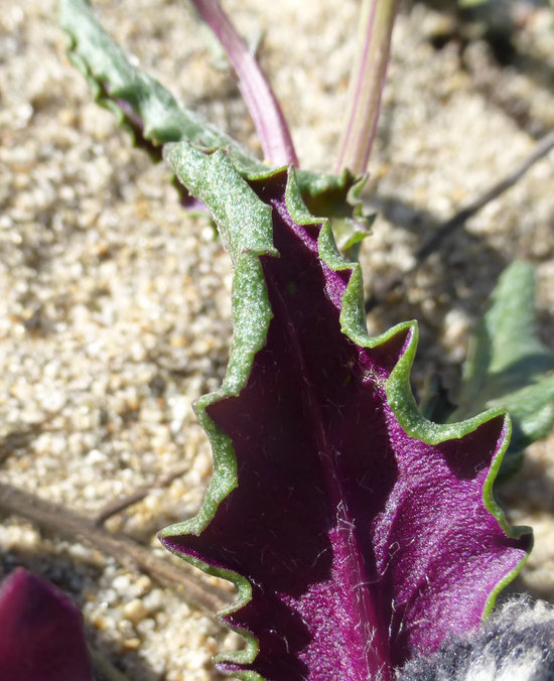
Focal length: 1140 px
Can you estimate how wide the serrated leaf at pixel x=333, y=460 actually is?
(1) 18 mm
(2) 30 mm
=> 2
How far from the camera would you say the thin stick at pixel x=137, y=496 is?
(1) 61 mm
(2) 119 mm
=> 2
how far away is the serrated leaf at pixel x=333, y=460 from the camera in this shot
(1) 96 mm
(2) 45 mm
=> 1
Actual length of the thin stick at pixel x=137, y=496, please.
=> 11 mm
